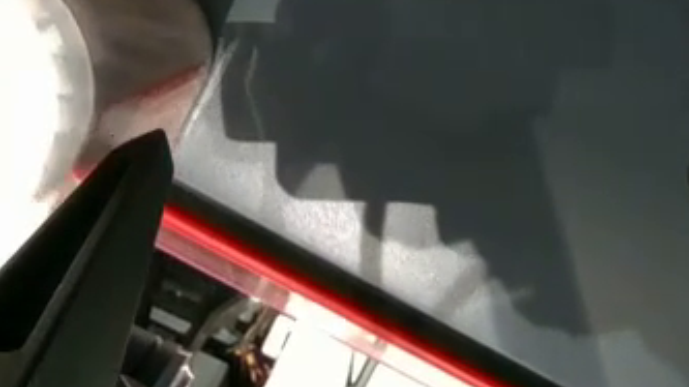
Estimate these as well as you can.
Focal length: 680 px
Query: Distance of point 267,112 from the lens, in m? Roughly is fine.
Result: 0.18
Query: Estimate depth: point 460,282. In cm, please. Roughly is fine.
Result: 20
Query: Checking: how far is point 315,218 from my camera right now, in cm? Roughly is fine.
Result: 19
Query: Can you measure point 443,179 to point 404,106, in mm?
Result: 23
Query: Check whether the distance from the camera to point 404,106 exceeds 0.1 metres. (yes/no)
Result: yes
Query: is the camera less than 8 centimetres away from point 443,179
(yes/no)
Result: no
